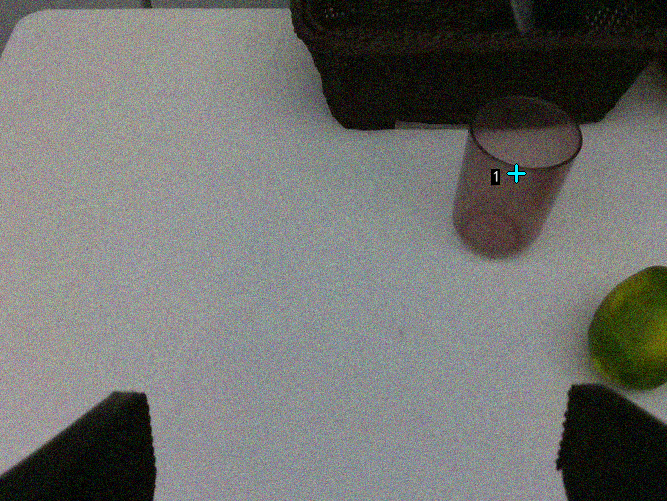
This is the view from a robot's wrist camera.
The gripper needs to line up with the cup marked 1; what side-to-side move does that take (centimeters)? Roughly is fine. right 10 cm
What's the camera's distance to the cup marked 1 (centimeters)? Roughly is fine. about 37 cm
